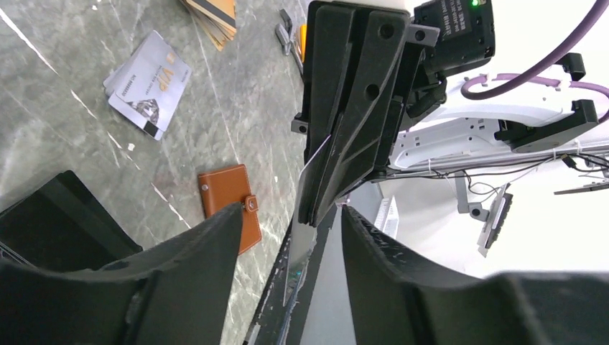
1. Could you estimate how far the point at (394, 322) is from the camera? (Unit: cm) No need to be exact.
roughly 6 centimeters
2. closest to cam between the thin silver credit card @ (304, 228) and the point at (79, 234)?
the thin silver credit card @ (304, 228)
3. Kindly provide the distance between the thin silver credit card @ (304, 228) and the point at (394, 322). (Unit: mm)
roughly 113 millimeters
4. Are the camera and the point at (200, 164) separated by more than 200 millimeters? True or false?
true
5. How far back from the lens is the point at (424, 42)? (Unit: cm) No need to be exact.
roughly 18 centimeters
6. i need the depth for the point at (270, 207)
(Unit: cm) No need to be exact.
roughly 47 centimeters
